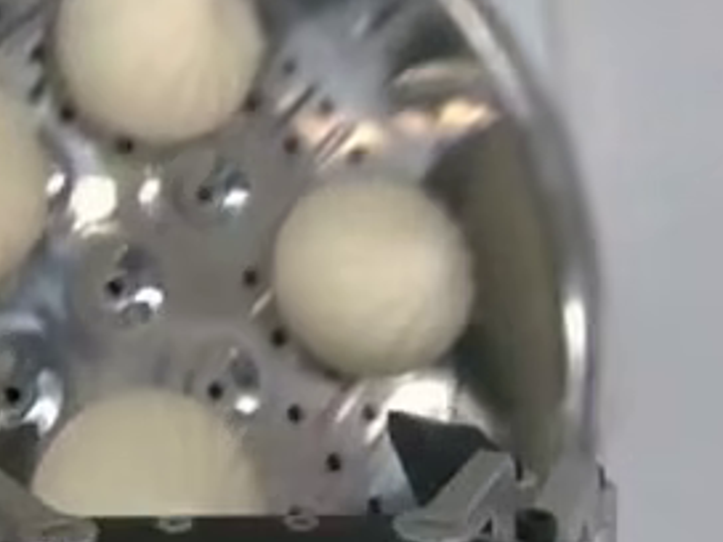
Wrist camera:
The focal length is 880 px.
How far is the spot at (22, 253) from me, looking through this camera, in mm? 260 mm
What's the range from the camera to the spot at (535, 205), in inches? 12.9 in
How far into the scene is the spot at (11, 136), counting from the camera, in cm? 24.8 cm
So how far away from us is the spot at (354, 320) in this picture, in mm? 302 mm
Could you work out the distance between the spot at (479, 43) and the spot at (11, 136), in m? 0.172 m
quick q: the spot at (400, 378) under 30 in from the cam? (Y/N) Y
